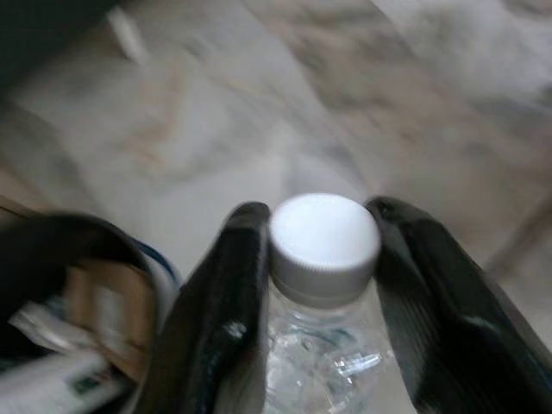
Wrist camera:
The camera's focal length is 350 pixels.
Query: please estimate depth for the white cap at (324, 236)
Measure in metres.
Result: Approximately 0.082 m
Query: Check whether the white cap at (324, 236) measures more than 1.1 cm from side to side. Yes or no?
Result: Yes
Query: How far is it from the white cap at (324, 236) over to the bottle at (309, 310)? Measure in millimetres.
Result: Approximately 22 mm
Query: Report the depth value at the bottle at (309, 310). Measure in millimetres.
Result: Approximately 90 mm
